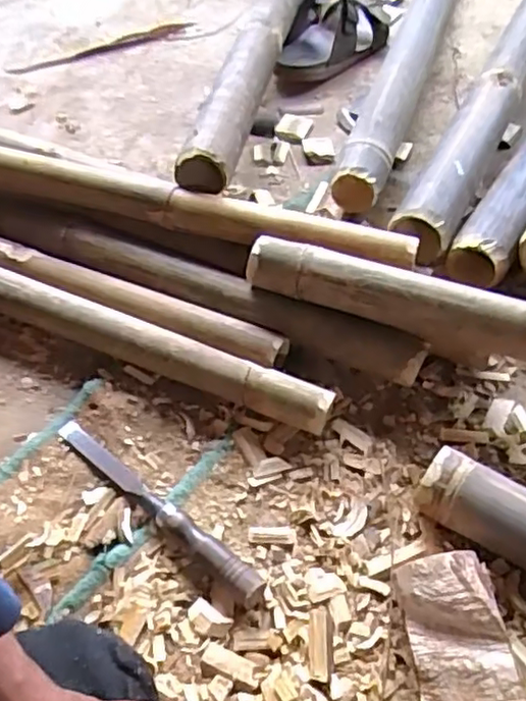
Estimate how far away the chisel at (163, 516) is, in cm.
56.5
